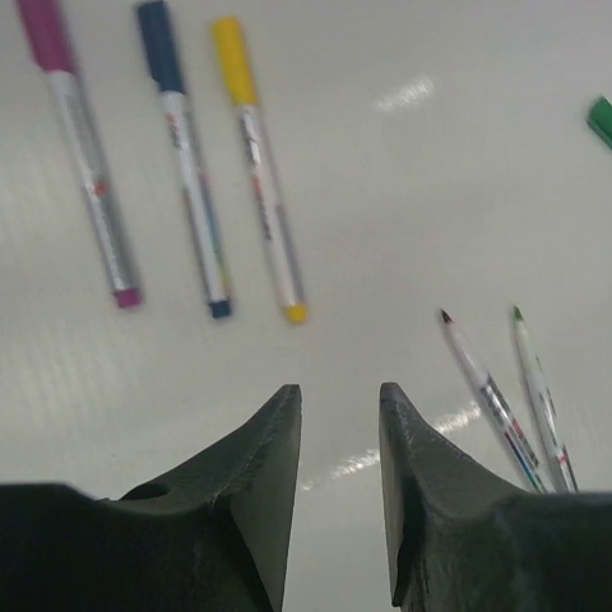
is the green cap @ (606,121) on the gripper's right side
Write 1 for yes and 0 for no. 1
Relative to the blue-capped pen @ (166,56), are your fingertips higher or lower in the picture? Lower.
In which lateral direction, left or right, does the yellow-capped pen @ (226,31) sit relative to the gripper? Left.
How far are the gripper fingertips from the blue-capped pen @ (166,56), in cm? 16.7 centimetres.
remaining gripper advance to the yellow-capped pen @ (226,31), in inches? 6.2 inches.
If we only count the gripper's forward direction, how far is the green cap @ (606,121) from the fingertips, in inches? 7.1 inches.
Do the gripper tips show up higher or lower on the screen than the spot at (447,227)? Lower.
